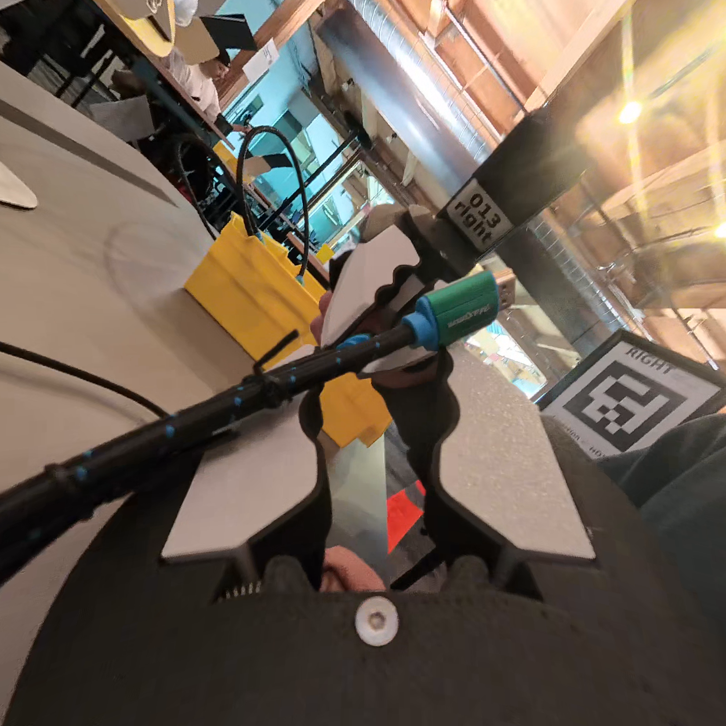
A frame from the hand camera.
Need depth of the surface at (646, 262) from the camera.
3.71 metres
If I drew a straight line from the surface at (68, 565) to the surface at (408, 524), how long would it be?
1.44 metres
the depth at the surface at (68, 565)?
0.13 metres
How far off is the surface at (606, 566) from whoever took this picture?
0.06 metres
